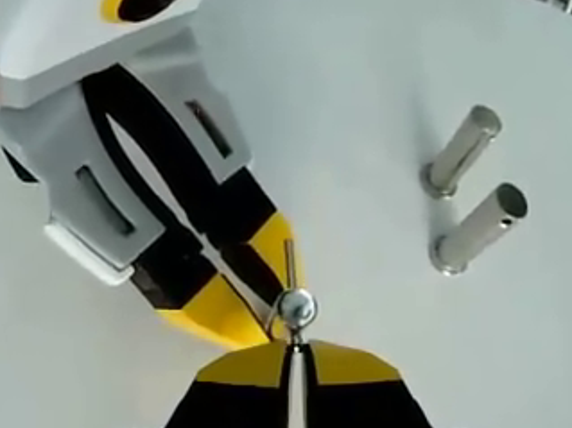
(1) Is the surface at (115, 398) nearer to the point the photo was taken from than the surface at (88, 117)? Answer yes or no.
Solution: no
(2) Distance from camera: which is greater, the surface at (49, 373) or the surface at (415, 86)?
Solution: the surface at (415, 86)
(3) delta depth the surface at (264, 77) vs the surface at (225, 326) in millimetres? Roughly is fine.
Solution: 129 mm
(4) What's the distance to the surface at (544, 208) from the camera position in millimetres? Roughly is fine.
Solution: 236 mm
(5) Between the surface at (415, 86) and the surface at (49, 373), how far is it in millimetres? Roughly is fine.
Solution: 308 mm
